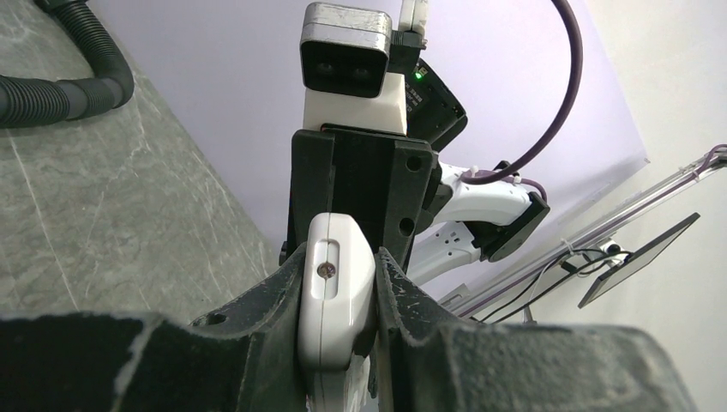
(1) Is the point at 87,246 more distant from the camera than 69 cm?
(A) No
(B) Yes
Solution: A
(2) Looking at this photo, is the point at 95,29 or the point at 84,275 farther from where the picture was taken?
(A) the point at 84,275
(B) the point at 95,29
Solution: B
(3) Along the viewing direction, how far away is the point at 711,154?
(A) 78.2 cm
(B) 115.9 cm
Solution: A
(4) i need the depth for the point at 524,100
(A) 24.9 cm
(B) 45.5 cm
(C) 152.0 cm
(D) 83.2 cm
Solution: D
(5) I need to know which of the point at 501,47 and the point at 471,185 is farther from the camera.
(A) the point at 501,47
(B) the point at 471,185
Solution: A
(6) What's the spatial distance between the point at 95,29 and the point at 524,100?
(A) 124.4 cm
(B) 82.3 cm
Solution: B
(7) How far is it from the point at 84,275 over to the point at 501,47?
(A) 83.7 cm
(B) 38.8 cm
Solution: A
